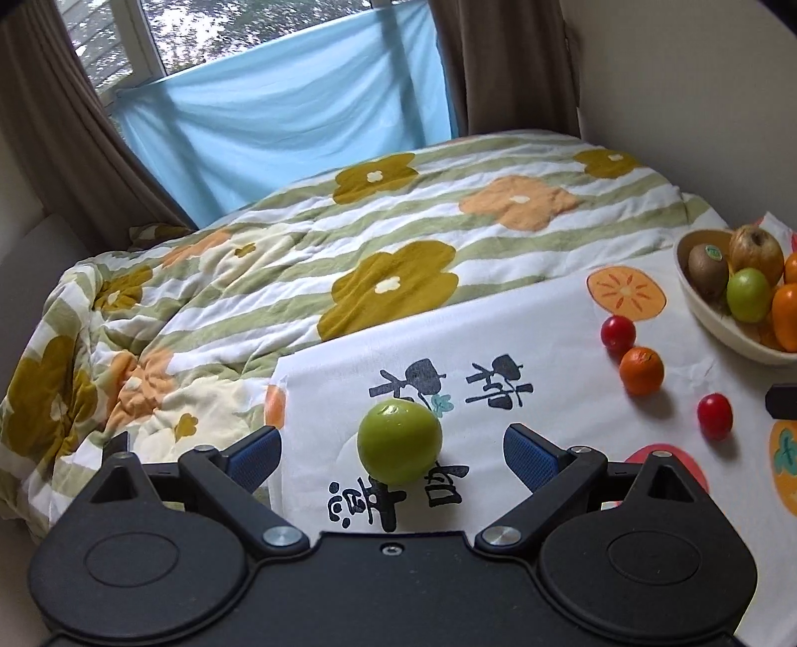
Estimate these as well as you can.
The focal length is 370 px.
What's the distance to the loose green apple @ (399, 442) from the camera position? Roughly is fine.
0.22 m
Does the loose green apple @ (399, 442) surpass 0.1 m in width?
no
